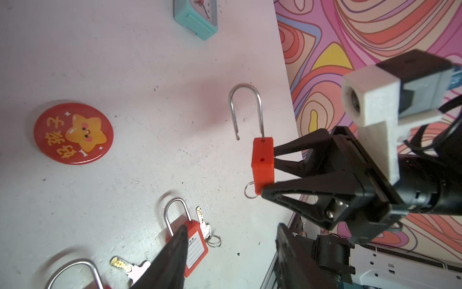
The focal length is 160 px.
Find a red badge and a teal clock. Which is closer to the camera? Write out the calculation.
Red badge: pixel (73, 129), depth ~ 13.5 cm
Teal clock: pixel (196, 14), depth ~ 21.8 cm
Compare the depths: 13.5 < 21.8
Closer to the camera: red badge
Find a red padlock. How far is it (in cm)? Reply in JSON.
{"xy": [263, 145], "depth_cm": 16.5}
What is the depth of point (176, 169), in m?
0.213
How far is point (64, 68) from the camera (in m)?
0.138
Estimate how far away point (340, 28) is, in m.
0.488
